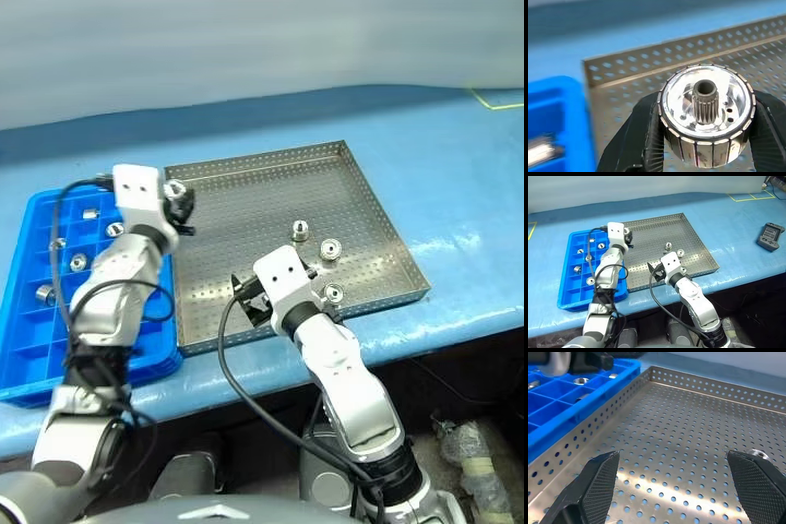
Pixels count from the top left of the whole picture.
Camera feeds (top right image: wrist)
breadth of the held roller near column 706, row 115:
3.2 cm
